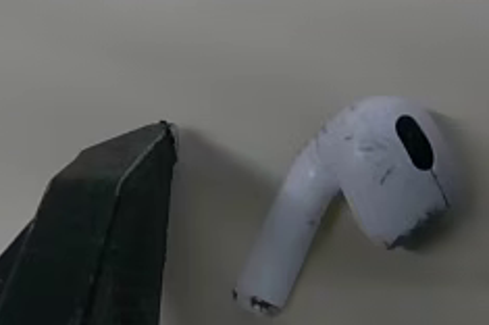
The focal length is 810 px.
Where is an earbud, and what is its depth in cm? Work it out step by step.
Position in the image: (381, 151)
Opposite edges: (247, 306), (434, 119)
Apparent size = sqrt((434 - 247)**2 + (306 - 119)**2) = 264 px
Actual size ~ 3.2 cm
Distance = focal length * actual size / apparent size = 810 * 3.2 / 264 = 9.8 cm
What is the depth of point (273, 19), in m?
0.106
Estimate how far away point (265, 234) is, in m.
0.098
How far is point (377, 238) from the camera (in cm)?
9.5
